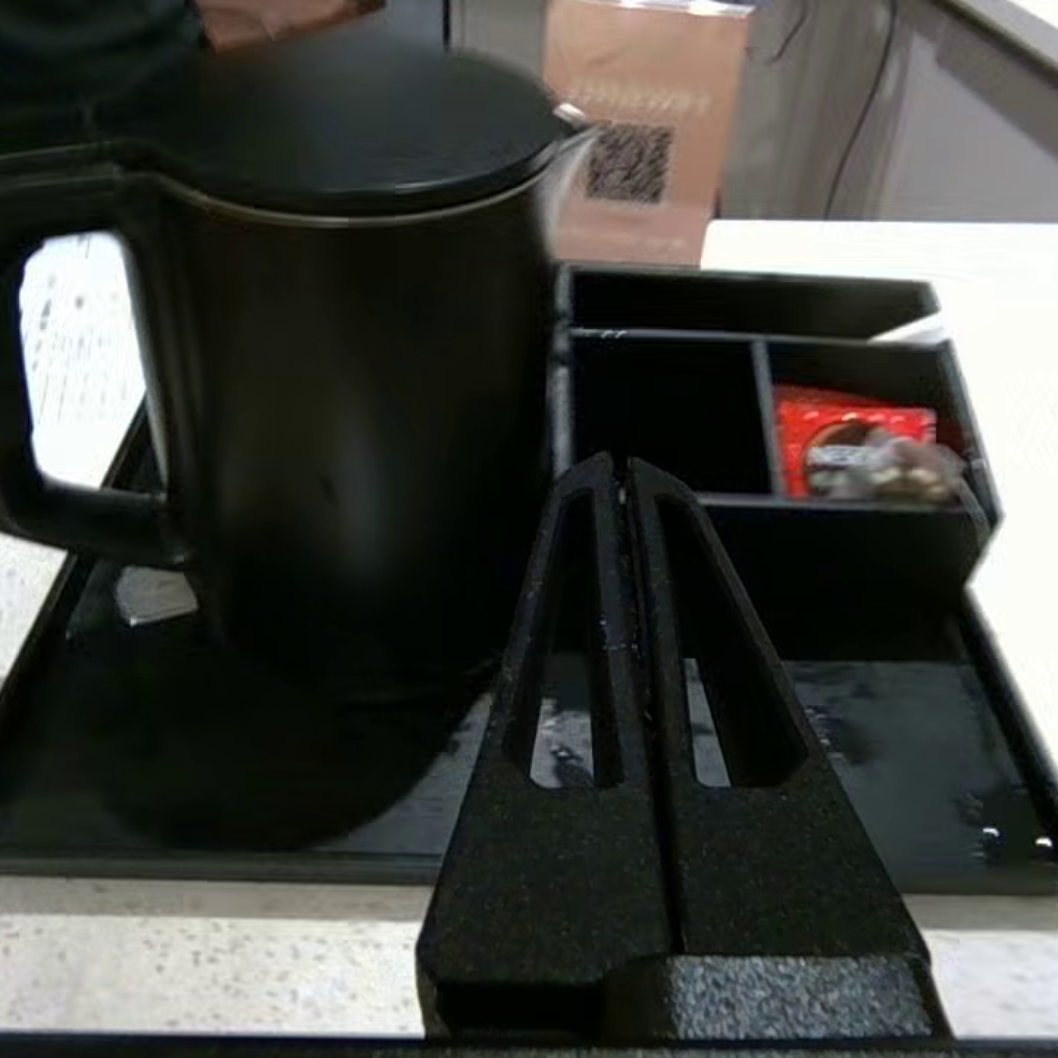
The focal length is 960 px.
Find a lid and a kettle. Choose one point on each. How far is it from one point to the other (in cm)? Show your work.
Lid: at (343, 122), depth ≈ 24.9 cm
Kettle: at (324, 178), depth ≈ 22.9 cm
Gap across the image ≈ 2.2 cm
Depth gap = 24.9 − 22.9 = 2.0 cm
Distance = √(gap across the image² + depth gap²) = √(2.2² + 2.0²) = 3.0 cm
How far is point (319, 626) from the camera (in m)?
0.33
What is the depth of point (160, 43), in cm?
65.6
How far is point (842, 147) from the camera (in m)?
1.62
